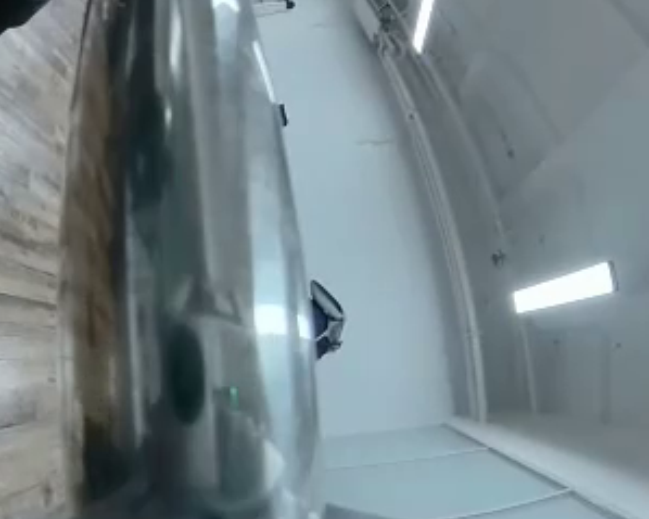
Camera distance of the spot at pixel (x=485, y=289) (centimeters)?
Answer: 414 centimeters
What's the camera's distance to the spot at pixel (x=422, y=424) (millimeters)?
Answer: 3802 millimeters
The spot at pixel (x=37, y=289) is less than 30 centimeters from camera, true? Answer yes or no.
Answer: no
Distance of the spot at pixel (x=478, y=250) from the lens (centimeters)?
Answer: 427 centimeters
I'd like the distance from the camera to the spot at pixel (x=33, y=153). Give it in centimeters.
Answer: 88 centimeters
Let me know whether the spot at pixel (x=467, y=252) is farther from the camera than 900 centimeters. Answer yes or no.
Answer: no
